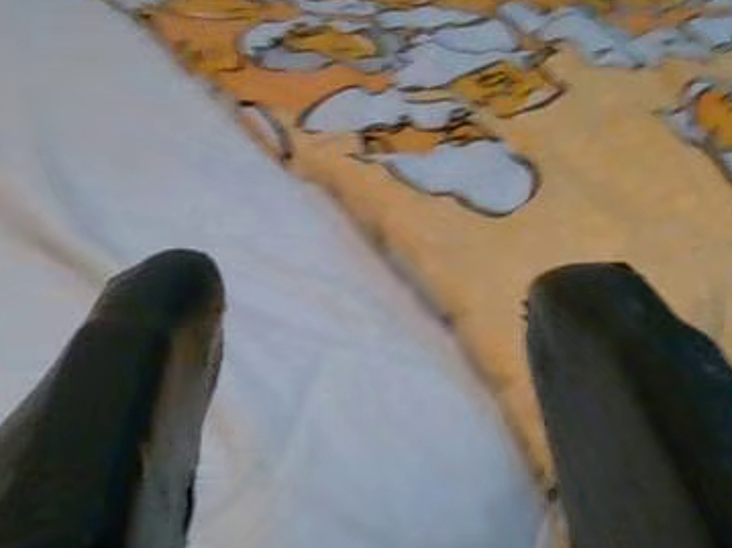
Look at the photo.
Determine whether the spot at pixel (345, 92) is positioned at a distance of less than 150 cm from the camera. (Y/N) Y
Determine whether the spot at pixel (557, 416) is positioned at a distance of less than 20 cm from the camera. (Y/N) Y
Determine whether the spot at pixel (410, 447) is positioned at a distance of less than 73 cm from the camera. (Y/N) Y
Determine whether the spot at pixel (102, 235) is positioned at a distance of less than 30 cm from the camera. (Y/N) N
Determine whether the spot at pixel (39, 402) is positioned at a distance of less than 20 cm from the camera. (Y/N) Y
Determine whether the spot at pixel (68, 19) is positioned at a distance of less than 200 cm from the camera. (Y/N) Y
